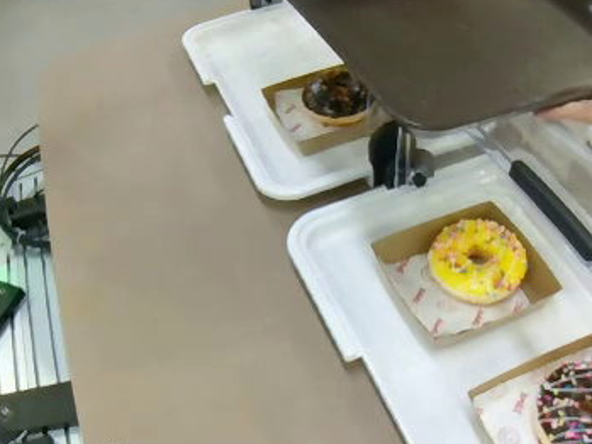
Operator: Which of the surface at column 67, row 173 and the surface at column 523, row 11 is at the greater distance from the camera?
Robot: the surface at column 67, row 173
Operator: what's the real distance the dark tray near column 470, row 29 to the surface at column 182, row 195
Robot: 0.384 metres
Operator: Is the surface at column 182, row 195 or is the dark tray near column 470, row 29 the farther one from the camera?
Robot: the surface at column 182, row 195
Operator: Say the depth of the surface at column 396, row 253.
Robot: 0.612 metres
Operator: In terms of distance from the camera, by what margin does the surface at column 124, row 144 exceed the surface at column 226, row 258?
Robot: 0.166 metres
Operator: If I'm looking through this camera, how far away is the surface at column 2, row 363?
Robot: 0.765 metres
